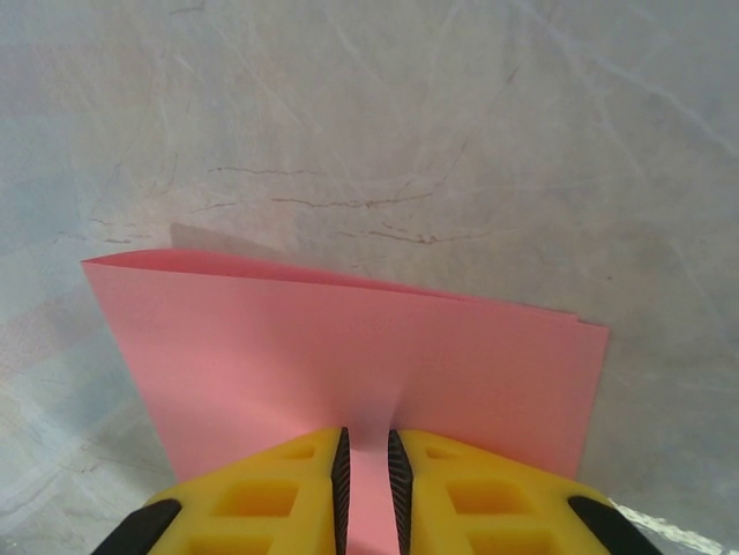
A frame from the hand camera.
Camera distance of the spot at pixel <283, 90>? roughly 2.7 inches
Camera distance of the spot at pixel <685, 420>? roughly 2.5 inches
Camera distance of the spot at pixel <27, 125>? roughly 4.0 inches
